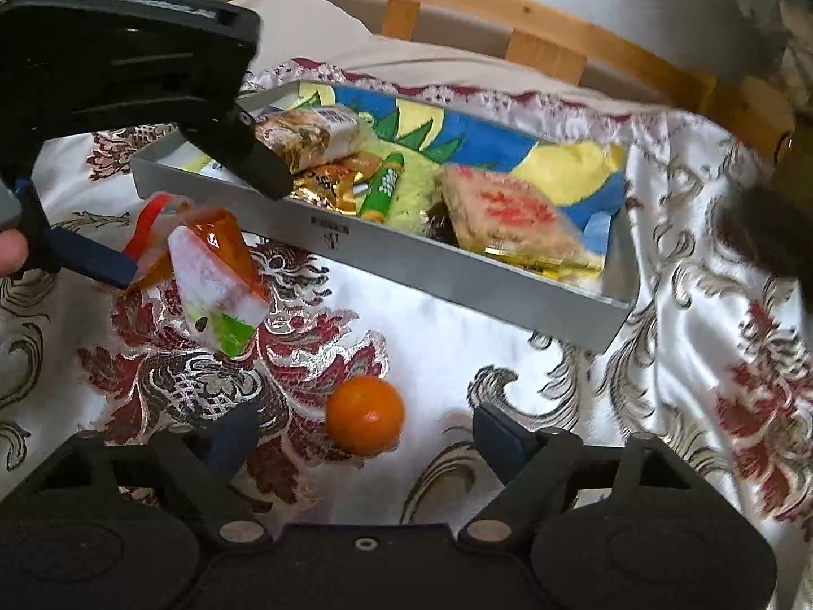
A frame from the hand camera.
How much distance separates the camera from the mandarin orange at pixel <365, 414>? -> It's about 16.6 centimetres away.
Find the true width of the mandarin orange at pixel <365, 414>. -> The mandarin orange at pixel <365, 414>: about 3.3 centimetres.
